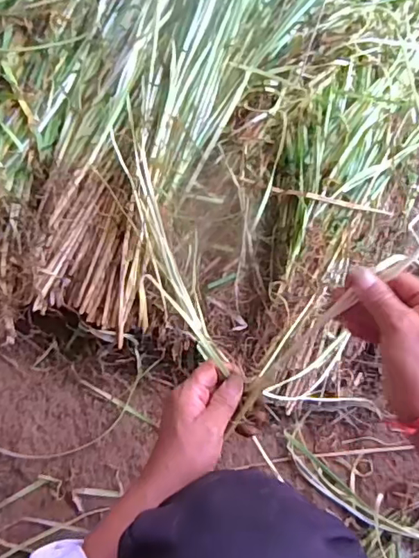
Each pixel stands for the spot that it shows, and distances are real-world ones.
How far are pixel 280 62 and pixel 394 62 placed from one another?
0.502 ft

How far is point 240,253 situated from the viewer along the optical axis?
66.4 centimetres

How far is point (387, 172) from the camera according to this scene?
25.65 inches

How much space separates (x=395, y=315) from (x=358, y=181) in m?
0.317

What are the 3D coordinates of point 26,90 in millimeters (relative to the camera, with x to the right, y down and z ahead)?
(-213, -222, 631)

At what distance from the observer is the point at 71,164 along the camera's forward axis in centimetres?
65.0

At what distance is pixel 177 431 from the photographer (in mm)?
414

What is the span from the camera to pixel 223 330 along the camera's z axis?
0.656 meters

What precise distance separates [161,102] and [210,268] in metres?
0.210

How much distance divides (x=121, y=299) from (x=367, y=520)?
410 mm

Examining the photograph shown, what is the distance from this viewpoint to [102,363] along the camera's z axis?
69.6cm

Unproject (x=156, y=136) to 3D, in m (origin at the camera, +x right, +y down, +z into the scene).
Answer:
(-0.061, -0.171, 0.630)

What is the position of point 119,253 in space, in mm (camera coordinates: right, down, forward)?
(-107, -32, 647)

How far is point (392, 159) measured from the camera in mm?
650

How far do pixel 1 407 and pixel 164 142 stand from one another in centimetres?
40.5

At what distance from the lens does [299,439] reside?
26.56 inches

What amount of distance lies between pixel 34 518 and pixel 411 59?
0.772 meters

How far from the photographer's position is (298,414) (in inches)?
26.80
